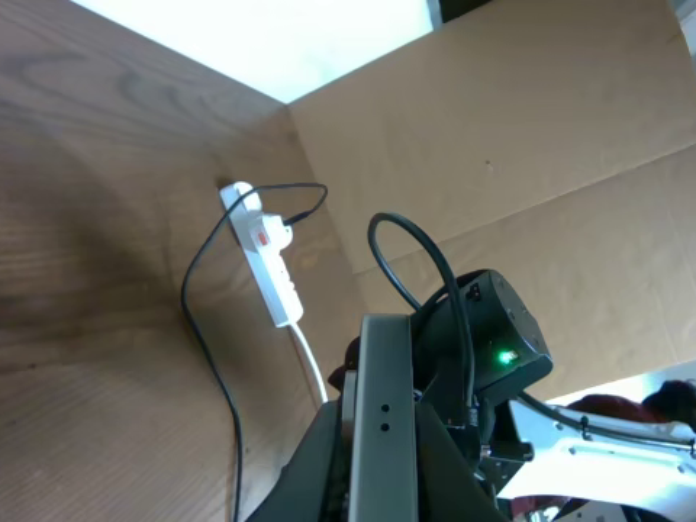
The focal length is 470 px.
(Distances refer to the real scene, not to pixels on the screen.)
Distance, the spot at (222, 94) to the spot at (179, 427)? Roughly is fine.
56 cm
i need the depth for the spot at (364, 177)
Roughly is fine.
104 cm
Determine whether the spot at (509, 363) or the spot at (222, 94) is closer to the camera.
the spot at (509, 363)
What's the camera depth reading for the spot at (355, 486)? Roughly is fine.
7 cm
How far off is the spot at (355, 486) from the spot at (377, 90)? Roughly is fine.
102 cm
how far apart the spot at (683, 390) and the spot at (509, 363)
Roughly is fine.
25 cm
